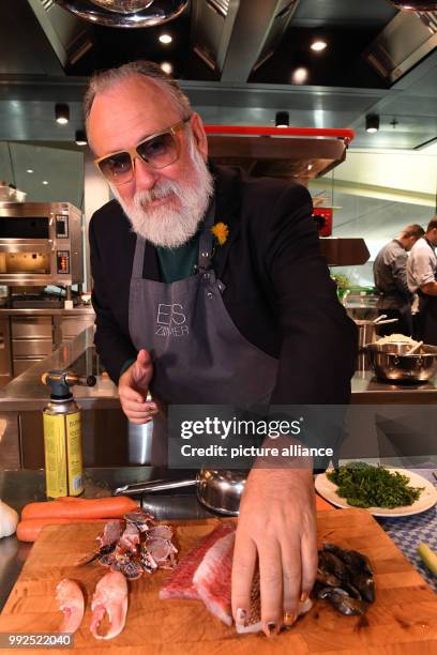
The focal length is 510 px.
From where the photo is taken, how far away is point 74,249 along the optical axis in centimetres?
479

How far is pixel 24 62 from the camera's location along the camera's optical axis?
3.41 m

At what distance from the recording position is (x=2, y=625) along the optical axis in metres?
0.66

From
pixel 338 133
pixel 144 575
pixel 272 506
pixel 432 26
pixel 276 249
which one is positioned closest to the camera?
pixel 272 506

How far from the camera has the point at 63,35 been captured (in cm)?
294

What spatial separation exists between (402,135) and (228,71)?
286cm

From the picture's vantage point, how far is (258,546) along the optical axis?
1.89ft

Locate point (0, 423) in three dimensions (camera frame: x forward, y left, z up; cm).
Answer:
(105, 45, -20)

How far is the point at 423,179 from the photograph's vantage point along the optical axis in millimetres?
6609

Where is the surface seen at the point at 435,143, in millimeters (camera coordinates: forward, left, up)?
(6320, -2713, 2297)

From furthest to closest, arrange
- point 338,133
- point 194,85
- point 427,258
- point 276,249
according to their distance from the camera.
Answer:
point 427,258 → point 194,85 → point 338,133 → point 276,249

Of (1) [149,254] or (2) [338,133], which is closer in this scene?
(1) [149,254]

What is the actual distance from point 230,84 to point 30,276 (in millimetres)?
2449

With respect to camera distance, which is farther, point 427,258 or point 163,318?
point 427,258

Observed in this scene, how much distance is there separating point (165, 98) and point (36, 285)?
3834mm

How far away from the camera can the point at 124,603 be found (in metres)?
0.70

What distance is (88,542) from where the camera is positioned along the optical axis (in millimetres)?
850

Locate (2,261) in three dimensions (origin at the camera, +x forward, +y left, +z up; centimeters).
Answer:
(462, 197, 60)

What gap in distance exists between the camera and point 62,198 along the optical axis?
607 cm

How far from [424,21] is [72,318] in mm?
3520

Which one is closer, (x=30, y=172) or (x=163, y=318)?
(x=163, y=318)

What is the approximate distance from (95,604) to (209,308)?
658 mm

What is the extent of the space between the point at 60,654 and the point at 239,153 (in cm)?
155
